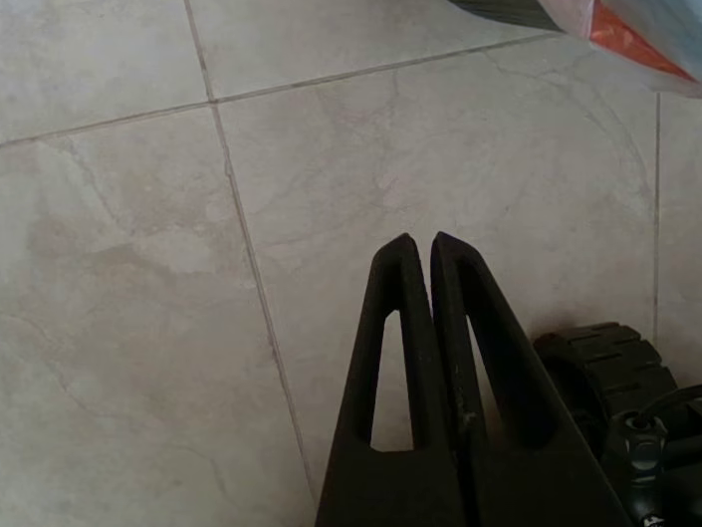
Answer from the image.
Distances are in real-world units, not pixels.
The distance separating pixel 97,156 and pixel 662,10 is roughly 34.0 centimeters.
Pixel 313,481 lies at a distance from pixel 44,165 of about 30.5 centimeters.
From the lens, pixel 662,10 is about 15.2 centimeters away.
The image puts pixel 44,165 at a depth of 39.9 centimeters.
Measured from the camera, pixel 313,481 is 51.7 centimeters away.
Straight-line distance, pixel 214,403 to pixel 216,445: 3.7 centimeters.
